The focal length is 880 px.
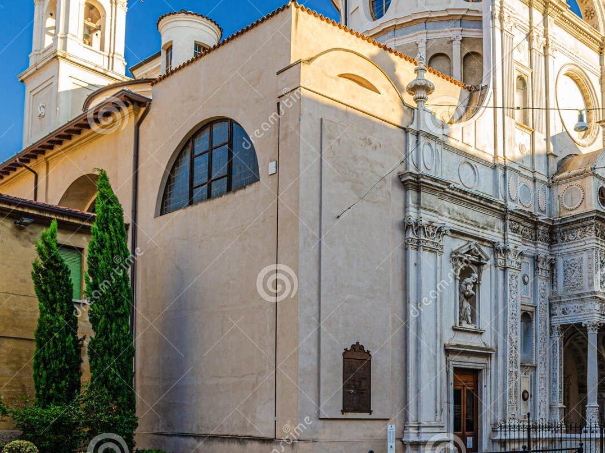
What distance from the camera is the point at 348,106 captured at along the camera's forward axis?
2046cm

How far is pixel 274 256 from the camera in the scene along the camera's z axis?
19694mm

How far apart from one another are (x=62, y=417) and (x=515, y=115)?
14.9 metres

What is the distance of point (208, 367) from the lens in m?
21.3

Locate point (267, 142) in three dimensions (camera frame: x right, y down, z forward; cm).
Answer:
(-81, -198, 2060)

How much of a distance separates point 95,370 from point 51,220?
476 centimetres

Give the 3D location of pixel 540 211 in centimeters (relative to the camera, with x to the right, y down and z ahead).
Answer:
(701, -43, 2547)

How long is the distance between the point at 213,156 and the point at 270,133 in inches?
111

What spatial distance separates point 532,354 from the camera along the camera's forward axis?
24551mm

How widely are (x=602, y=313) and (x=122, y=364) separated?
43.8 ft

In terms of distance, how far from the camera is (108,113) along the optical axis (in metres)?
26.0

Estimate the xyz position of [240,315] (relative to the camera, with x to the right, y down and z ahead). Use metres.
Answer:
(-1.43, 2.07, 20.51)

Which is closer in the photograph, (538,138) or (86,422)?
(86,422)

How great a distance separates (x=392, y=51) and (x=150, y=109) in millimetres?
7186

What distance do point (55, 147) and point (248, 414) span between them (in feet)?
43.7

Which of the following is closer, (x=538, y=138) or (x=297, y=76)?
(x=297, y=76)

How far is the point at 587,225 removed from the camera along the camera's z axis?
2492cm

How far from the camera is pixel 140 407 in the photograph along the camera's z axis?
908 inches

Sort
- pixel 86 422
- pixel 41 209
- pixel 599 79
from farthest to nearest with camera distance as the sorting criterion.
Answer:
pixel 599 79 > pixel 41 209 > pixel 86 422

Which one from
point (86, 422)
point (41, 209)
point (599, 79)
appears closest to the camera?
point (86, 422)

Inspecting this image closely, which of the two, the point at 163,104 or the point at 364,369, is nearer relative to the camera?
the point at 364,369

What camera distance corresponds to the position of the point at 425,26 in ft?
97.3

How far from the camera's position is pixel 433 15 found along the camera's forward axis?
96.5ft
